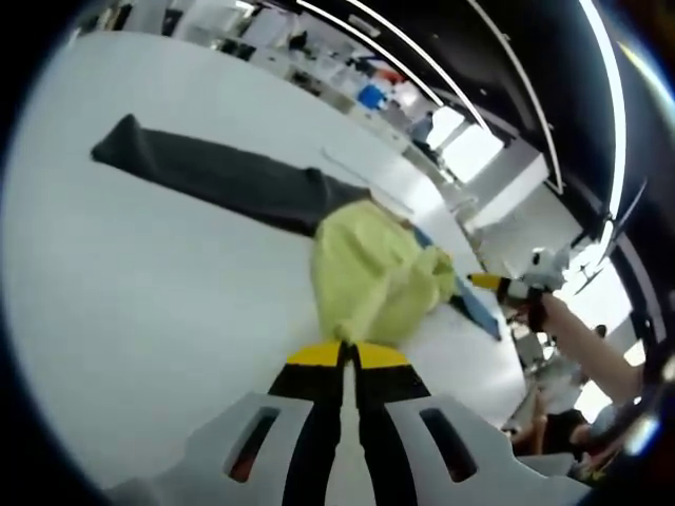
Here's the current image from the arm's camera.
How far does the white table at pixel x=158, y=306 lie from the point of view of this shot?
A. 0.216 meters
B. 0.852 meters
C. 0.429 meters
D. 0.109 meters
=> D
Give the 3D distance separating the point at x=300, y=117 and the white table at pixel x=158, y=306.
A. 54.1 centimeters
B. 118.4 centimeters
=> A
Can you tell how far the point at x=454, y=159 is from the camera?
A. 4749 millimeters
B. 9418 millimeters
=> A
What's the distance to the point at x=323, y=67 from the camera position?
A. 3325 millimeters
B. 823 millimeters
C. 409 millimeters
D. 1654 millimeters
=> D
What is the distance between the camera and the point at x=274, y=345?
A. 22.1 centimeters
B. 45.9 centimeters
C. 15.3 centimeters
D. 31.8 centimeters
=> C
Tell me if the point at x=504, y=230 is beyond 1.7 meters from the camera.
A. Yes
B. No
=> A
